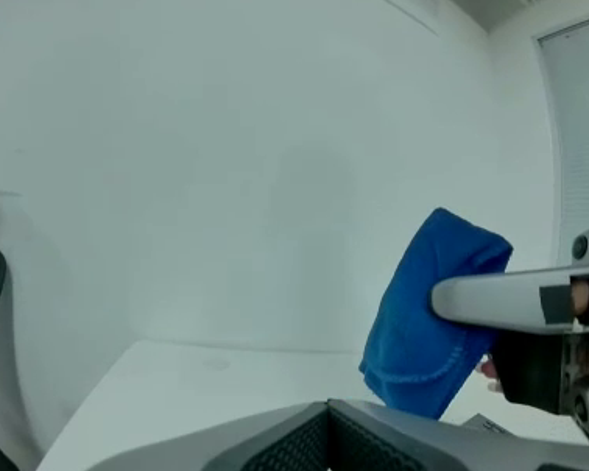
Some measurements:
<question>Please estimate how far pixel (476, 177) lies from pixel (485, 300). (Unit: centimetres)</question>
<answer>Around 99.0 cm, point to point.</answer>
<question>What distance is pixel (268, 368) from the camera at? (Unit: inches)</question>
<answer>Roughly 18.2 in.</answer>
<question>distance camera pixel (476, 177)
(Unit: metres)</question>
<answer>It's 0.800 m away.</answer>
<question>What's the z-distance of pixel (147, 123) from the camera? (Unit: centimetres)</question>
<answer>The depth is 51.9 cm.</answer>
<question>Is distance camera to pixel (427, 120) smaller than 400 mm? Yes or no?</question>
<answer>no</answer>
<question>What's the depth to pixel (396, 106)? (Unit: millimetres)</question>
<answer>Somewhere near 710 mm.</answer>
